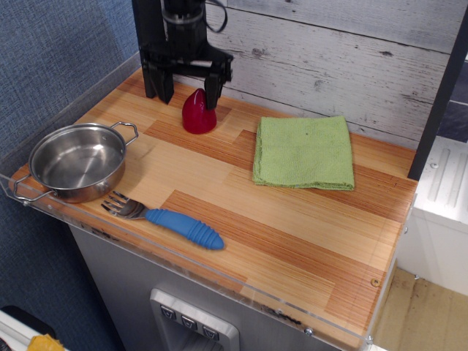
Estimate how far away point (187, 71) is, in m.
0.486
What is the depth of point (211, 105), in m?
0.504
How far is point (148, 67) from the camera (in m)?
0.495
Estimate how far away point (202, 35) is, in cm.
47.3
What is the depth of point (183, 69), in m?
0.486
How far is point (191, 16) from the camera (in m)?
0.429
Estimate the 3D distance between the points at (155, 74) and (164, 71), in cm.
1.0
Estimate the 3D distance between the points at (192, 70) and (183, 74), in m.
0.013
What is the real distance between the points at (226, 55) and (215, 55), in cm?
1.2
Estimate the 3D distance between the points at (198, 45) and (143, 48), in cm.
6.1
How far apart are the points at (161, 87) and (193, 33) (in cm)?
8.2
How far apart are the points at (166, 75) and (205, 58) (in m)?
0.059
